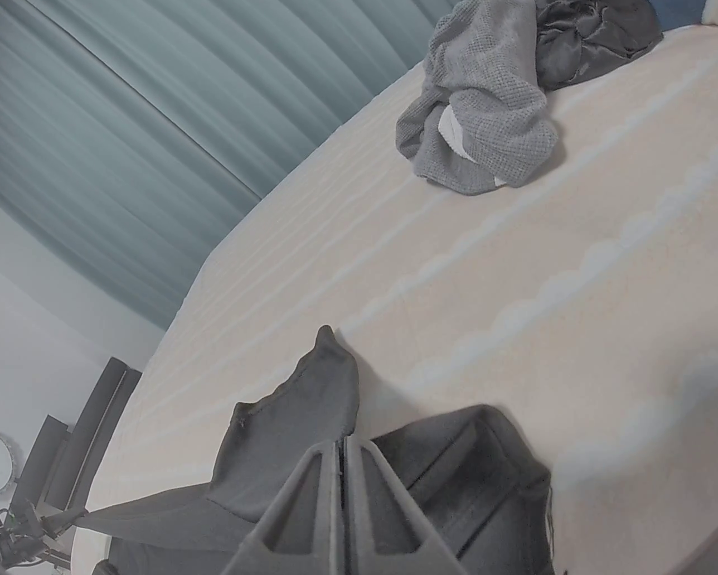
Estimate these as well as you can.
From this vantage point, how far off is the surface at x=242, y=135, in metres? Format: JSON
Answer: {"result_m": 1.293}
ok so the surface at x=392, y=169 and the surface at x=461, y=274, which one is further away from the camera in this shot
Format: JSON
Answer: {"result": "surface at x=392, y=169"}
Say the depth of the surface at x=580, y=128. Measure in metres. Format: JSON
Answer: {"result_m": 0.191}
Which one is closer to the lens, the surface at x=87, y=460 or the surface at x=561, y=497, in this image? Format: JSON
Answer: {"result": "surface at x=561, y=497"}
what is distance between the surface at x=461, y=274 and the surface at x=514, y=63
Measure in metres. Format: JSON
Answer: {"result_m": 0.175}
